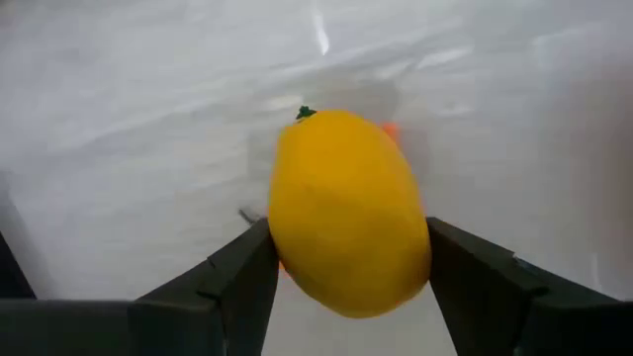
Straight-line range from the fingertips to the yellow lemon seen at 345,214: 32 mm.
